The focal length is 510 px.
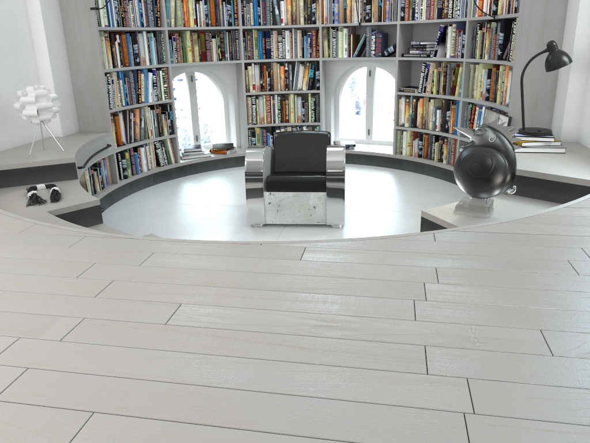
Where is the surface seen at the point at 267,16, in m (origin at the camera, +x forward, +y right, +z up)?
(5.98, -0.32, 2.22)

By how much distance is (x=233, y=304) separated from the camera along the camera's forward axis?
5.51ft

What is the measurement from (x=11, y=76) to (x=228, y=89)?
270 centimetres

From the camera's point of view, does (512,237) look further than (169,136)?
No

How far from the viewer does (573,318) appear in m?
1.55

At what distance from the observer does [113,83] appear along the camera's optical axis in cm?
498

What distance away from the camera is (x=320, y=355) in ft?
4.61

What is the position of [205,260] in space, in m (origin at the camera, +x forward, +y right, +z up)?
(2.02, -0.35, -0.21)

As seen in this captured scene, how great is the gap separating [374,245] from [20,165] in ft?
9.59

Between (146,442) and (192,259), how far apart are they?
98cm

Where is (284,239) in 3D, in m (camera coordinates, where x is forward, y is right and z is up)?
(4.07, -0.08, -0.26)

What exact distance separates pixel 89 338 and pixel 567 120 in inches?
149

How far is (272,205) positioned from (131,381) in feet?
9.79

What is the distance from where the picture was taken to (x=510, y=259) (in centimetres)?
196

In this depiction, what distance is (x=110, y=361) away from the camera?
55.0 inches

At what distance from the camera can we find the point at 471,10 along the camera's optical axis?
4.87 metres

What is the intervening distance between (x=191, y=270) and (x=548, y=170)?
2.39 metres

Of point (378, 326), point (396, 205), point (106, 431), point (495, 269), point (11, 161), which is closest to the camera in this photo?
point (106, 431)

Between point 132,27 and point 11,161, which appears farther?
point 132,27

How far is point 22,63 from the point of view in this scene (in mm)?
4422

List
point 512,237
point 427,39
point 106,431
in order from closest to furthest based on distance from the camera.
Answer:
1. point 106,431
2. point 512,237
3. point 427,39

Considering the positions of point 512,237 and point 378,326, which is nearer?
point 378,326

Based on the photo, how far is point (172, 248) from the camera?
2145 millimetres
